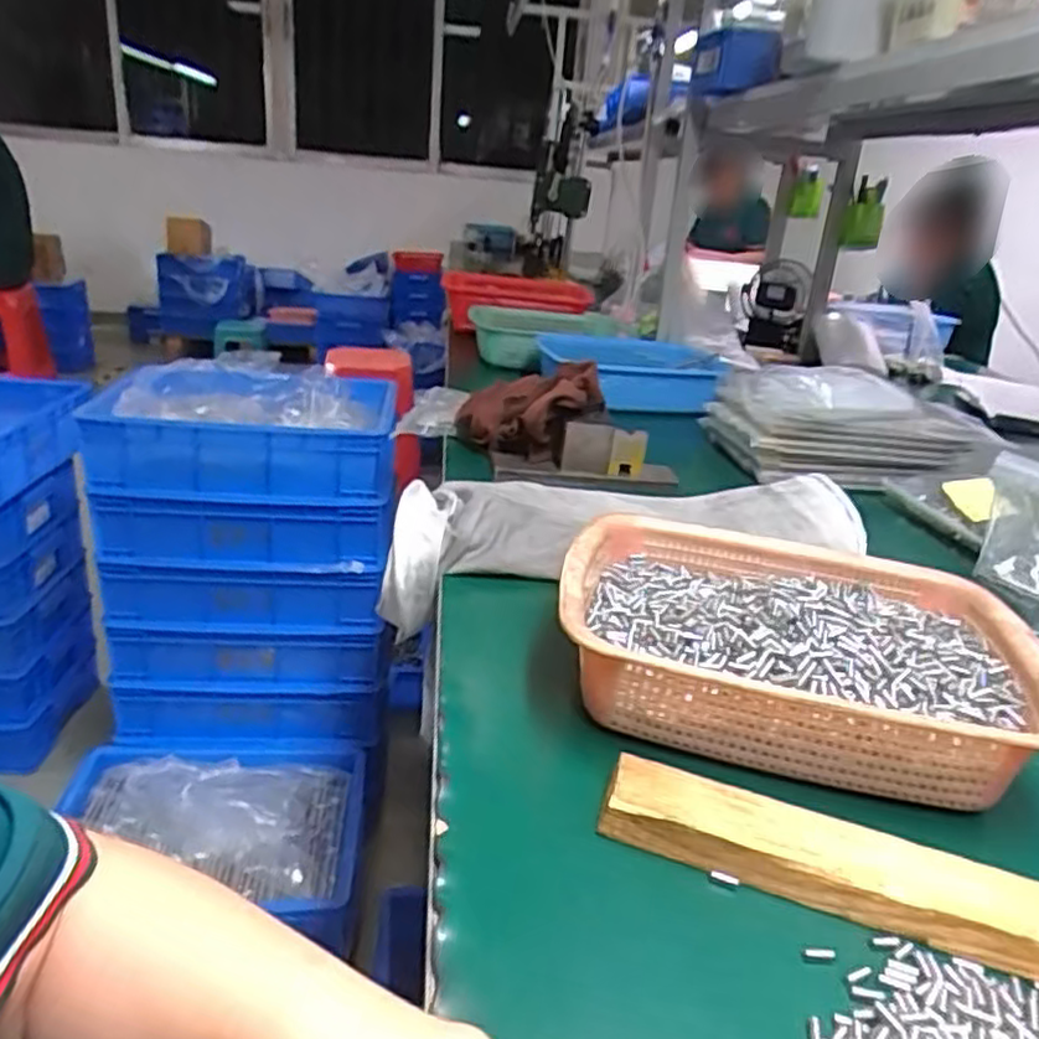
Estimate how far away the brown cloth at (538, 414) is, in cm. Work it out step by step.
Edge pixels: (456, 434), (603, 397)
Actual size ≈ 17.3 cm
Apparent size = √((603 − 456)² + (434 − 397)²) = 152 px
Focal length ≈ 810 px
Depth = focal length × actual size ÷ apparent size = 810 × 17.3 ÷ 152 = 92.2 cm
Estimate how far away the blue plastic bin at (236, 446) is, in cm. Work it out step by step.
Edge pixels: (76, 426), (394, 438)
Actual size ≈ 45.1 cm
Apparent size = √((394 − 76)² + (438 − 426)²) = 318 px
Depth = focal length × actual size ÷ apparent size = 810 × 45.1 ÷ 318 = 114.9 cm
